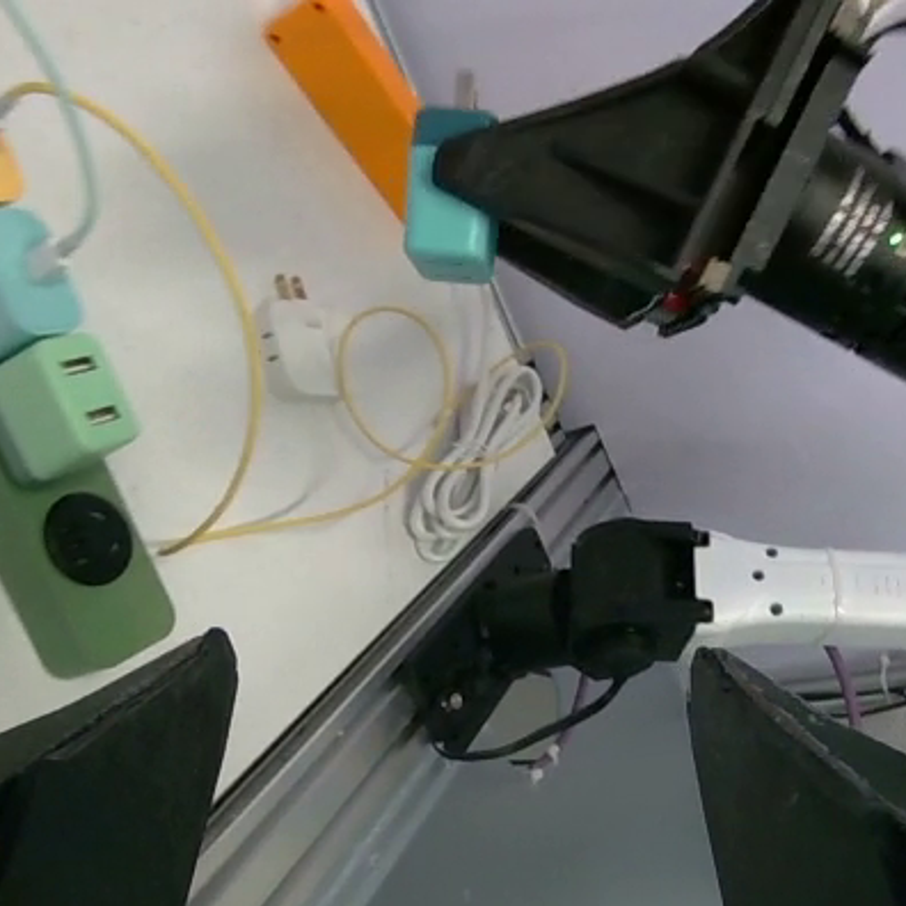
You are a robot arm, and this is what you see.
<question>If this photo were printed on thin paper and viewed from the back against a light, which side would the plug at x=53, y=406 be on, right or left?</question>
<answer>Right</answer>
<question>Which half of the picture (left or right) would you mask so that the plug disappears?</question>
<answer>Left</answer>
